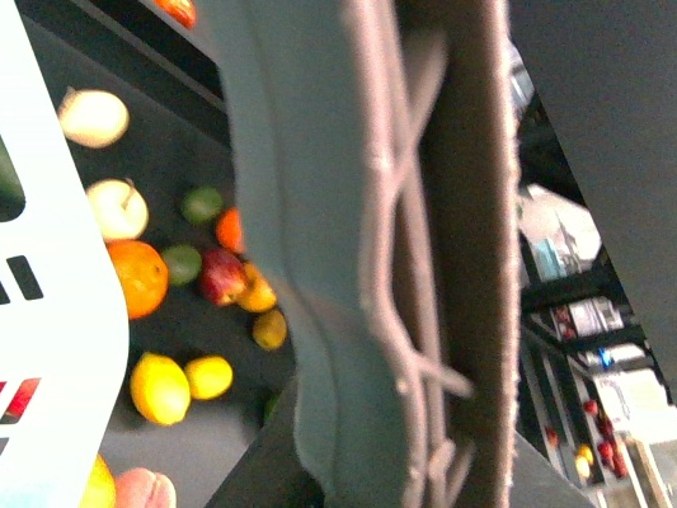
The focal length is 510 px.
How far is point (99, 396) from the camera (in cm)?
21.3
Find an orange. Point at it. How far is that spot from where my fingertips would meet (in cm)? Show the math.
Where the fingertips would meet: at (362, 315), depth ≈ 10.2 cm
Orange: at (142, 272), depth ≈ 58.9 cm
Ahead = object depth - fingertip depth = 58.9 - 10.2 = 48.7 cm
Right of the fingertips ≈ -21.2 cm
Down from the fingertips ≈ 5.3 cm
Total distance = sqrt(ahead^2 + right^2 + down^2) = sqrt(48.7^2 + (-21.2)^2 + 5.3^2) = 53.4 cm
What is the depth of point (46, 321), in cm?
23.3
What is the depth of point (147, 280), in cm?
59.2
